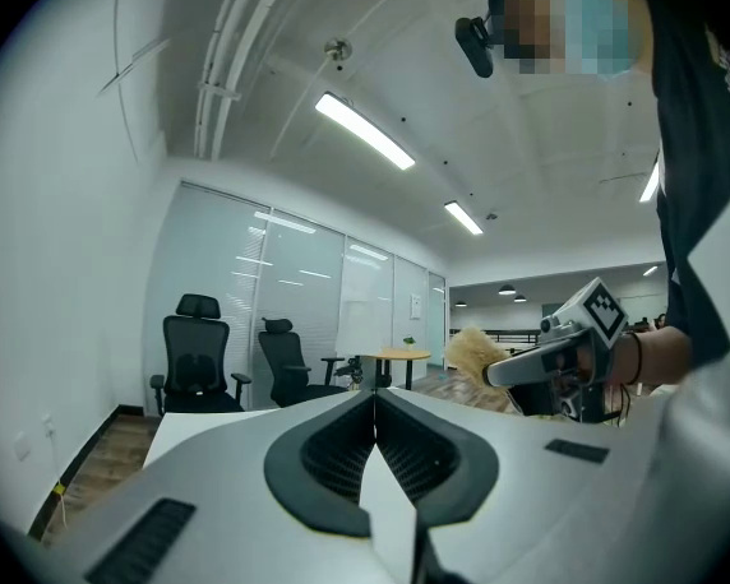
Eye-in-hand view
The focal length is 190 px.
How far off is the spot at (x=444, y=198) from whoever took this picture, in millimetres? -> 3290 millimetres.
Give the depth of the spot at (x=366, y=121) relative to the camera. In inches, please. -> 56.6 inches.
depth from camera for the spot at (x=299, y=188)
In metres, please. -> 2.387 metres.
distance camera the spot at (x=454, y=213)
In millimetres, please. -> 2739 millimetres.
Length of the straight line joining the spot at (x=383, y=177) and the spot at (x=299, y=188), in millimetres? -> 1463 millimetres.
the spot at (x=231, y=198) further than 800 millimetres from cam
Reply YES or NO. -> YES.
